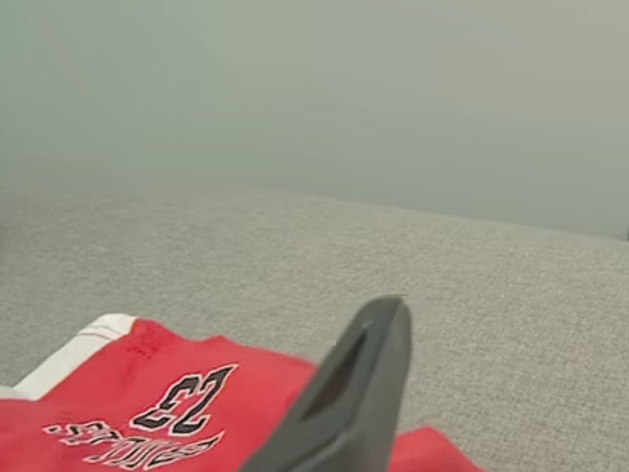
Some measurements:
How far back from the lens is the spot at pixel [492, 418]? 28cm
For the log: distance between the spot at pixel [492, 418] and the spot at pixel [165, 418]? 12cm
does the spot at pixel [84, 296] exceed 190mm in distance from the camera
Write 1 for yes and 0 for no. 1
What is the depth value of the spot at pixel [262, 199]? 52cm
